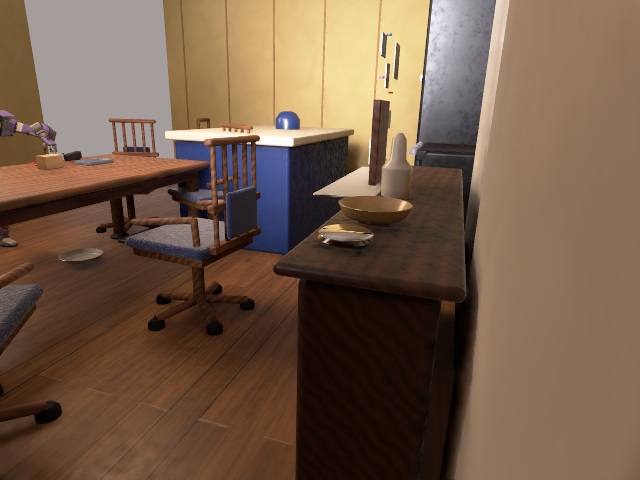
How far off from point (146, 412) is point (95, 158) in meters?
2.291

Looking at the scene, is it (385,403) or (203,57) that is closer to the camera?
(385,403)

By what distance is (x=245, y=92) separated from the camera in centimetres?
588.0

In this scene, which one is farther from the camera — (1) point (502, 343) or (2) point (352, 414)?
(2) point (352, 414)

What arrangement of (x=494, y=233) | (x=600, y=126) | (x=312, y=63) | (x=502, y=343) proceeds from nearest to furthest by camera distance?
1. (x=600, y=126)
2. (x=502, y=343)
3. (x=494, y=233)
4. (x=312, y=63)

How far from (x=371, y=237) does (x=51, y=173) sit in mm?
2519

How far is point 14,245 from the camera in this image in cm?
350.8

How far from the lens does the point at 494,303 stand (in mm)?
526

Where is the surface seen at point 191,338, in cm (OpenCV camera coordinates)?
(-68.2, 52.3, 221.9)

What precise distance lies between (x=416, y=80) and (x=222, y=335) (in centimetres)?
418.9

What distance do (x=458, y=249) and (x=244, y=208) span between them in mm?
1440

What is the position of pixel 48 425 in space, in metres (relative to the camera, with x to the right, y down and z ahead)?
(-1.035, 0.707, 1.594)

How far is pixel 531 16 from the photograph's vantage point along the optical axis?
20.19 inches

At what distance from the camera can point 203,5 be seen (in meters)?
5.721

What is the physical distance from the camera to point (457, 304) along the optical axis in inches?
90.59

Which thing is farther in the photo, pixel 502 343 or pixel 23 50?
pixel 23 50

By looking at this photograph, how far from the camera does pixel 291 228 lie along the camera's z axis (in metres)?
3.471

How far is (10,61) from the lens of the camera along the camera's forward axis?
22.599 ft

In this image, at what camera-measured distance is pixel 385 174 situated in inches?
57.70

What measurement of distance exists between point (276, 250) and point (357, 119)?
274.9cm

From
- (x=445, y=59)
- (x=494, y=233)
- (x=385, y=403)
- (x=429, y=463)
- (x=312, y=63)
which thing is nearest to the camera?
(x=494, y=233)

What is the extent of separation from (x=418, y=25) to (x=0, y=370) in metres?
5.134

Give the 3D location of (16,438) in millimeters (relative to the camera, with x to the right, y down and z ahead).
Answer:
(-1109, 725, 1528)
